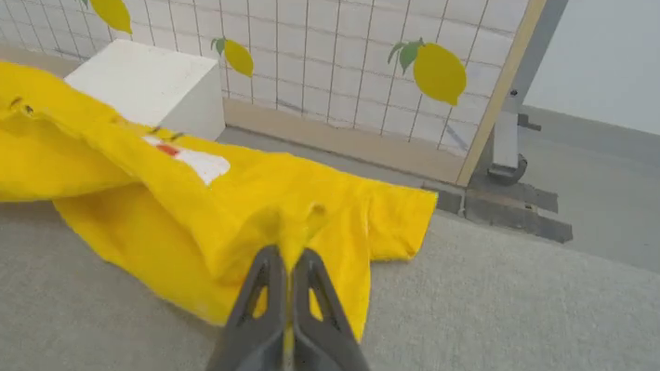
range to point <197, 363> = 199 mm
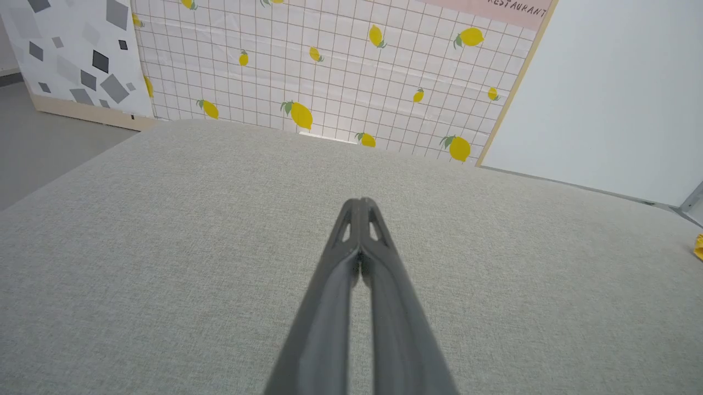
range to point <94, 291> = 190 mm
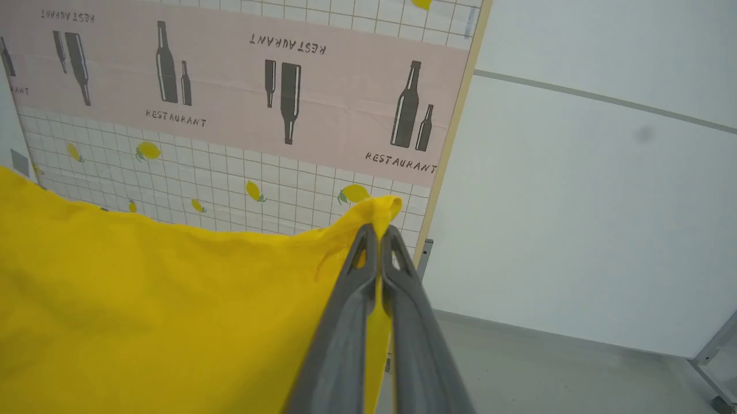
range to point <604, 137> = 754 mm
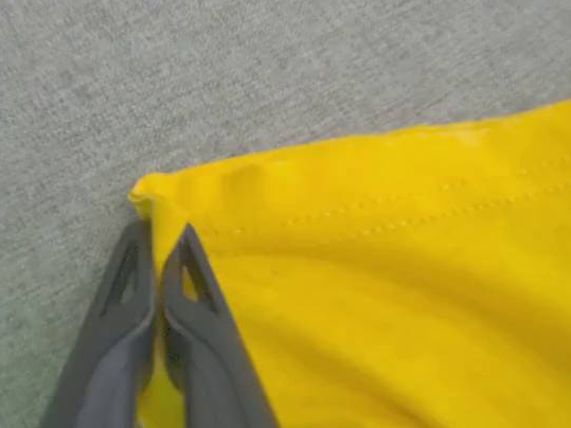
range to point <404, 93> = 118 mm
